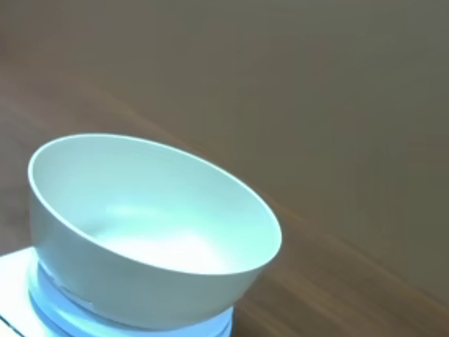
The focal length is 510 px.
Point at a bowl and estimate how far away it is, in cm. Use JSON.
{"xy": [158, 234], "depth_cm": 39.9}
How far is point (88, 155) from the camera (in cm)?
36.5
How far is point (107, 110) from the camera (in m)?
0.701
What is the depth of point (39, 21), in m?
0.787
